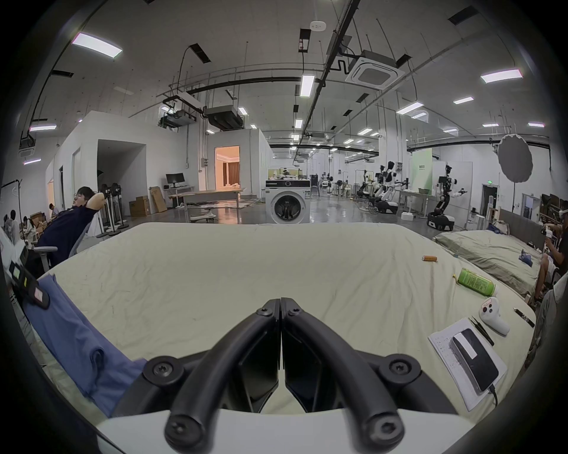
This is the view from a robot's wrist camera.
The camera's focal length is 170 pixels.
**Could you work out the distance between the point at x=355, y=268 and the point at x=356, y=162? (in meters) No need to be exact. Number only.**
8.2

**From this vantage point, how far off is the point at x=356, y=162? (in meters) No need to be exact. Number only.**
7.2

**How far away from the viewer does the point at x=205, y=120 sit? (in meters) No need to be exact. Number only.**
5.7

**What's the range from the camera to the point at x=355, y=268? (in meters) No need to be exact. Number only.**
0.5

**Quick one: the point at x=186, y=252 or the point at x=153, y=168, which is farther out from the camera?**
point at x=153, y=168

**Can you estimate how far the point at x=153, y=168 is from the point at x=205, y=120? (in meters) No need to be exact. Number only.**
3.1

